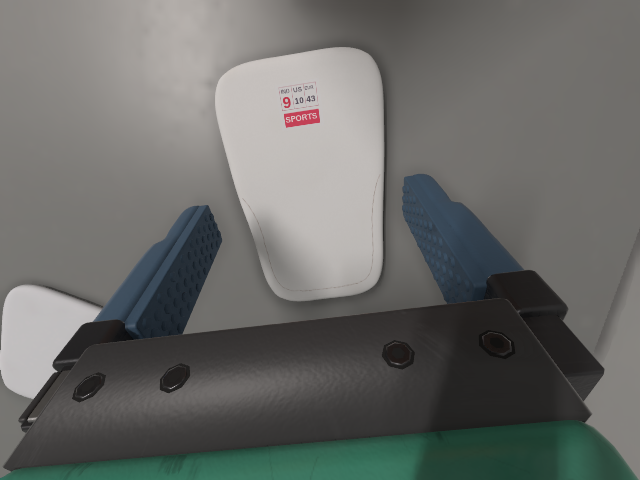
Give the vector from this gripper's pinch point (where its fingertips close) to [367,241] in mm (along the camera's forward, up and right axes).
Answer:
(35, -13, 30)

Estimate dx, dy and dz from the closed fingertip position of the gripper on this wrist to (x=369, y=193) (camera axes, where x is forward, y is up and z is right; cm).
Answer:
(2.8, 1.1, 3.0)

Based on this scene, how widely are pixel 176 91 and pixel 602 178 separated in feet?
0.72

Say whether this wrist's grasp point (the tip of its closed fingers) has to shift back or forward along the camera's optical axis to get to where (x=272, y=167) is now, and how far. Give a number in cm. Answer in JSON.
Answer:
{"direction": "forward", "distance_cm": 2.7}

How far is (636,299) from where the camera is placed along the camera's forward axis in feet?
0.52

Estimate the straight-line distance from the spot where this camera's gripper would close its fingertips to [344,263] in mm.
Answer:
49

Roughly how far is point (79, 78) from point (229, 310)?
14.1 centimetres

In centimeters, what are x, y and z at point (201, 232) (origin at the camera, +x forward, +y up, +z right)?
(10.7, 0.3, -4.3)

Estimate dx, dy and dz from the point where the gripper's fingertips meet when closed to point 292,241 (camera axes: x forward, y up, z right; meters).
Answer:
(0.036, -0.013, -0.010)

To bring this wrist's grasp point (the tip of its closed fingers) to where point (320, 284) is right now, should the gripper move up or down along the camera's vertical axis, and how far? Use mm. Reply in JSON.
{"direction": "down", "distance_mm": 37}

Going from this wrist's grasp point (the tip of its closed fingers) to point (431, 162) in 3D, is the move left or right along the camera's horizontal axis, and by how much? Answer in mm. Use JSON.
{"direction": "right", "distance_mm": 62}

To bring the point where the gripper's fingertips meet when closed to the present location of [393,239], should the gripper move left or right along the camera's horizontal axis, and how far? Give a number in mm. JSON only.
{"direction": "right", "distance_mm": 45}

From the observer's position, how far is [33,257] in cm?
17.0

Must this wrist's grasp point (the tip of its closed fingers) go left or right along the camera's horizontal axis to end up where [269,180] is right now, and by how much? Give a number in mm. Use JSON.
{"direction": "left", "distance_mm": 20}

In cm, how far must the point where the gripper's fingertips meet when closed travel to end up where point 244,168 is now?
4.8

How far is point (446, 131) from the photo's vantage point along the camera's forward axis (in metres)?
0.15

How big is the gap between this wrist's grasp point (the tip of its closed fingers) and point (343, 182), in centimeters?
3.6

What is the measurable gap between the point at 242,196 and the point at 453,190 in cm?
10.9

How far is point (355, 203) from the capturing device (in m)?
0.15

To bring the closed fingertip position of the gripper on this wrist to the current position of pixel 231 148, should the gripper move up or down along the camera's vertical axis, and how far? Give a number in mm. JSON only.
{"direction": "up", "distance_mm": 33}
